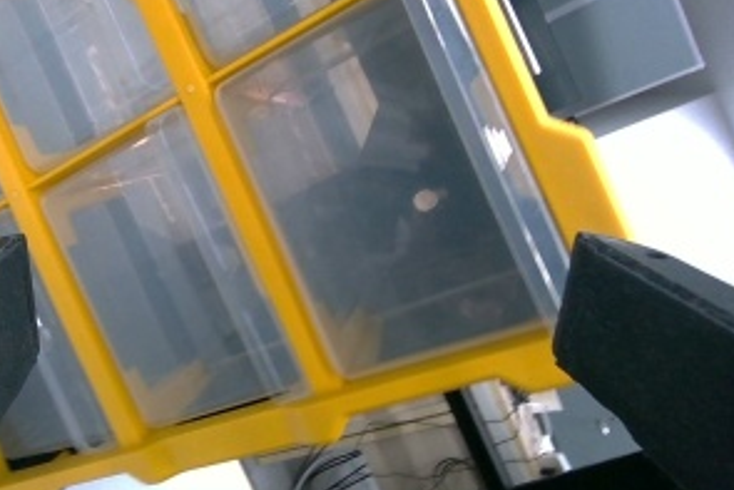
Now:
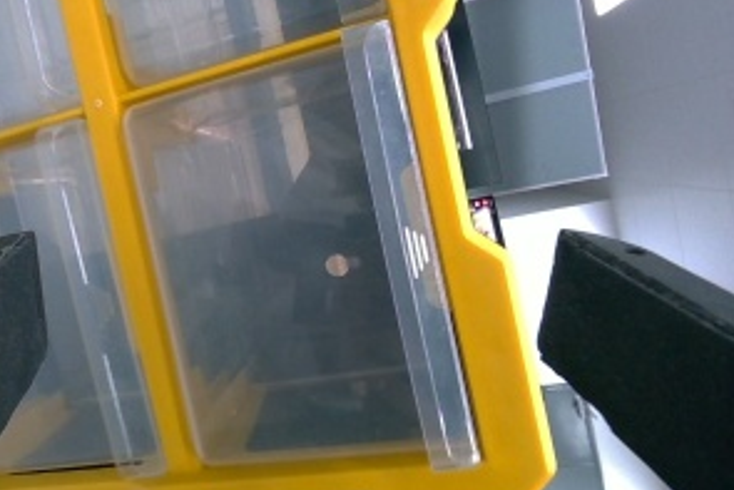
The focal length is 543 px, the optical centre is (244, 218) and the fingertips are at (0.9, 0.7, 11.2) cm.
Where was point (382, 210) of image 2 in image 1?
[459, 117]
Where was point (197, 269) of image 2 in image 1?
[308, 224]
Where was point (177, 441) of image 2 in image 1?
[317, 366]
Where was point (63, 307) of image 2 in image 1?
[199, 279]
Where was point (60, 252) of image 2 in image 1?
[191, 232]
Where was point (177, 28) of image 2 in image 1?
[232, 14]
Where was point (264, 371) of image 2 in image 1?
[378, 304]
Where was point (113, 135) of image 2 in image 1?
[209, 114]
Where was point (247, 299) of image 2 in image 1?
[353, 242]
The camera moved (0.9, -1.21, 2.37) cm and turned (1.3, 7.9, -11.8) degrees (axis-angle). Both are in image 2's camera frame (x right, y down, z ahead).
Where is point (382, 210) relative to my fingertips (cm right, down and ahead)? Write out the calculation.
Same point in image 1: (459, 117)
Lens distortion: small
Corrected for the turn = (459, 117) rotated by (-1.3, -7.9, 11.8) degrees = (390, 170)
Disparity in y = 170 − 210 = -40 px
Pixels from centre = 170 − 218 = -48 px
Depth = (focal length × move down − pixels from centre × move ahead) ÷ disparity = (543 × (-1.21) − (-48) × 2.37) ÷ (-40) = (-657.03 − (-113.76)) ÷ (-40) = -543.27 ÷ (-40) = 13.6 cm
Right of the camera = (x − centre x) × depth ÷ focal length = (382 − 244) × 13.6 ÷ 543 = 3.5 cm
Down from the camera = (y − centre y) × depth ÷ focal length = (210 − 218) × 13.6 ÷ 543 = -0.2 cm
From the fingertips = (right, down, depth) − fingertips = (3.5, -0.2, 13.6) − (0.9, 0.7, 11.2) = (2.6, -0.9, 2.4) cm
Between the fingers? no
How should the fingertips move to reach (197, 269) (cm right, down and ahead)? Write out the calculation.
Same point in image 1: (308, 224)
Lens distortion: small
Corrected for the turn = (308, 224) rotated by (-1.3, -7.9, 11.8) degrees = (230, 241)
Disparity in x = 230 − 197 = 33 px
Pixels from centre = 230 − 244 = -14 px
Depth = (focal length × move right − pixels from centre × move ahead) ÷ disparity = (543 × 0.9 − (-14) × 2.37) ÷ 33 = (488.7 − (-33.18)) ÷ 33 = 521.88 ÷ 33 = 15.8 cm
Right of the camera = (x − centre x) × depth ÷ focal length = (197 − 244) × 15.8 ÷ 543 = -1.4 cm
Down from the camera = (y − centre y) × depth ÷ focal length = (269 − 218) × 15.8 ÷ 543 = 1.5 cm
From the fingertips = (right, down, depth) − fingertips = (-1.4, 1.5, 15.8) − (0.9, 0.7, 11.2) = (-2.3, 0.8, 4.6) cm
Between the fingers? no
